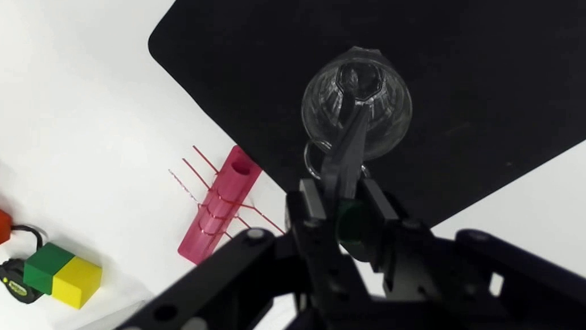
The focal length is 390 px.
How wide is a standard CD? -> A standard CD is 12 centimetres in diameter.
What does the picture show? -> A black gripper reaches over a clear glass cup on a black mat, with a pink block and some colourful blocks nearby on a white surface.
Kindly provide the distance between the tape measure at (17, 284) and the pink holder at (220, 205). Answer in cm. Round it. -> 41 cm
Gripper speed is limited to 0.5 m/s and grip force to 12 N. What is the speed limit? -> The gripper speed limit is 0.5 m/s.
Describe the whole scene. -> A clear glass cup stands on a black mat laid over a white surface, with a dark gripper in front of it. A pink block with thin red wires lies beside the mat. Green and yellow blocks and a black tape measure are near the left edge.
